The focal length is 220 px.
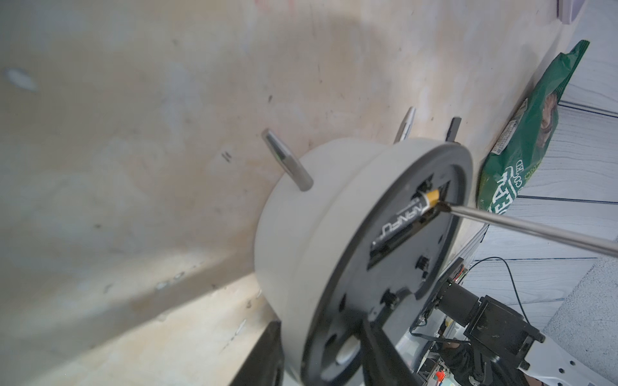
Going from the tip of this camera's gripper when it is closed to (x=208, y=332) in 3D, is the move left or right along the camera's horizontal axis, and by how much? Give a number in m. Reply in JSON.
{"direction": "left", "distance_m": 0.052}

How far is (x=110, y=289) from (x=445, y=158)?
122 millimetres

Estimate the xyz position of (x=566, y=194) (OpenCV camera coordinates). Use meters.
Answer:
(0.571, -0.022, 0.490)

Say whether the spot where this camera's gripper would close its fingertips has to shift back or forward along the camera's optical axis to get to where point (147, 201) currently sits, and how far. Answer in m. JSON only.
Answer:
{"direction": "back", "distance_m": 0.029}

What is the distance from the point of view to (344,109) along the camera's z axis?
104mm

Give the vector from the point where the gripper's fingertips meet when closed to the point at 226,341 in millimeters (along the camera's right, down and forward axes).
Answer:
(-47, 17, 18)

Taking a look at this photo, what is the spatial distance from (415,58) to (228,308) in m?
0.161

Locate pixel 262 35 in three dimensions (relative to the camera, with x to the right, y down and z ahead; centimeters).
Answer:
(-1.7, -5.0, 6.9)

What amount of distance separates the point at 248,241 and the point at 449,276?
1.531ft

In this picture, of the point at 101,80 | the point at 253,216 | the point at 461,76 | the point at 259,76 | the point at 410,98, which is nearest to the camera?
the point at 101,80

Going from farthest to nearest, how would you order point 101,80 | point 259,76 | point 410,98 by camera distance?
point 410,98, point 259,76, point 101,80

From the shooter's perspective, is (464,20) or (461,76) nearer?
(464,20)

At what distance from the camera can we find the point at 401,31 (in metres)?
0.107

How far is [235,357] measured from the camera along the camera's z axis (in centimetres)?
12.3

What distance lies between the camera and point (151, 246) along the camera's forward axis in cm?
7.3

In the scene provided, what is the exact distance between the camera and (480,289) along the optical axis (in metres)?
0.690

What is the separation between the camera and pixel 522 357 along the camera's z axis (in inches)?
12.85

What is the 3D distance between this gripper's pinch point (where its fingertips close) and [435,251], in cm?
7.6

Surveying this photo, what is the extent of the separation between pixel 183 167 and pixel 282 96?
4.2 cm

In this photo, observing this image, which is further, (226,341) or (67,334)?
(226,341)

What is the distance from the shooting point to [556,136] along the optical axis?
1.500 ft

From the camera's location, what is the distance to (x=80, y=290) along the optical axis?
64mm

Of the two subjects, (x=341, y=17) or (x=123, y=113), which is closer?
(x=123, y=113)

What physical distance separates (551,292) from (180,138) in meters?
0.887

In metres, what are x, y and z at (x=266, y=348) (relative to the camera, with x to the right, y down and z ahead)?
(-0.017, 0.046, 0.074)

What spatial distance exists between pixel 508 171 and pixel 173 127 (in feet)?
1.325

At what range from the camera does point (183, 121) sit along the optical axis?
2.54 inches
